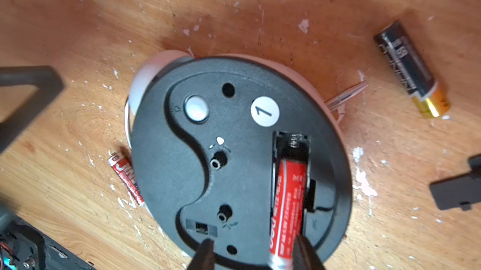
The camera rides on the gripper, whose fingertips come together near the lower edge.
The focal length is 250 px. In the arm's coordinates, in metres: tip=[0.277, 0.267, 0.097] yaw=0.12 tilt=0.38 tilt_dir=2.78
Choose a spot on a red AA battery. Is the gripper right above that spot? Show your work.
Red AA battery: at (292, 180)
Spot straight below the gripper: (275, 209)
Offset right in the picture ≈ 0.007 m
Offset up in the picture ≈ 0.014 m
Picture right, in the arm's axes = (cos(yaw), sin(yaw)) = (cos(0.12), sin(0.12)) = (0.993, 0.120)
Picture up, in the arm's axes = (-sin(yaw), cos(yaw)) = (-0.120, 0.993)
Move = offset right × picture right + offset up × picture up = 0.007 × (0.993, 0.120) + 0.014 × (-0.120, 0.993) = (0.005, 0.015) m
New position = tip + move = (0.277, 0.267) + (0.005, 0.015) = (0.282, 0.282) m
Distance to move = √(0.005² + 0.015²) = 0.016 m
Lined up (within 0.02 m)? 0.016 < 0.02, so yes
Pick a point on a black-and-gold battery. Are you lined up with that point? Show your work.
Black-and-gold battery: at (394, 42)
Spot straight below the gripper: (275, 209)
Offset right in the picture ≈ 0.046 m
Offset up in the picture ≈ 0.071 m
Picture right, in the arm's axes = (cos(yaw), sin(yaw)) = (cos(0.12), sin(0.12)) = (0.993, 0.120)
Picture up, in the arm's axes = (-sin(yaw), cos(yaw)) = (-0.120, 0.993)
Move = offset right × picture right + offset up × picture up = 0.046 × (0.993, 0.120) + 0.071 × (-0.120, 0.993) = (0.037, 0.076) m
New position = tip + move = (0.277, 0.267) + (0.037, 0.076) = (0.314, 0.343) m
Distance to move = √(0.037² + 0.076²) = 0.085 m
Lined up (within 0.02 m)? 0.085 ≥ 0.02, so no
